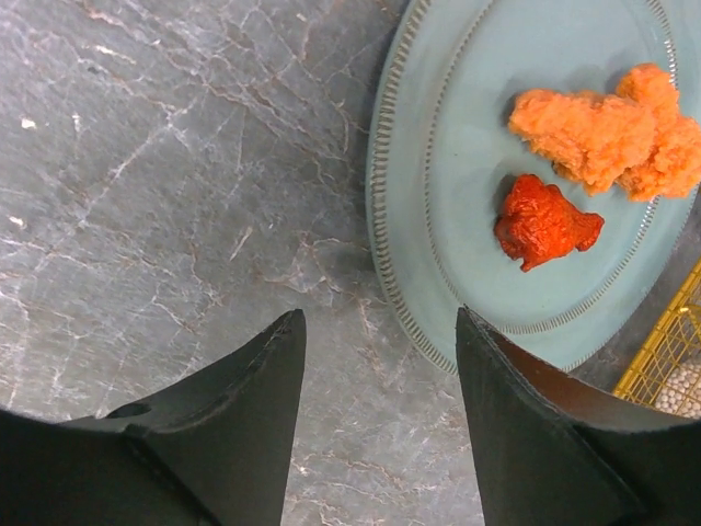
<question>How far does the plate seen at column 448, row 163 lie from the point of view of this shot? Tell me briefly.</question>
<answer>Roughly 18.8 centimetres from the viewpoint.</answer>
<question>Give the 3D distance separating the plate seen at column 448, row 163 and point column 477, row 243. Answer in a sentence.</question>
<answer>I'd say 4.0 centimetres.</answer>
<question>Estimate the distance from the camera to point column 308, row 187. Tell me briefly.</question>
<answer>Approximately 16.9 centimetres.</answer>
<question>Depth of point column 366, row 412 from the viewer? Tell me briefly.</question>
<answer>Maybe 21.4 centimetres.</answer>
<question>Depth reading at point column 535, row 409? Tell me briefly.</question>
<answer>7.0 centimetres, roughly.</answer>
<question>In terms of depth, which comes first from the camera: point column 239, row 58 or point column 477, row 243? Answer in a sentence.</question>
<answer>The closer one is point column 239, row 58.</answer>
<question>At what distance from the camera does point column 123, row 229 appear? Tell me briefly.</question>
<answer>Somewhere near 14.6 centimetres.</answer>
<question>depth of point column 207, row 482
Answer in a sentence.</question>
<answer>The camera is 6.9 centimetres from point column 207, row 482.</answer>
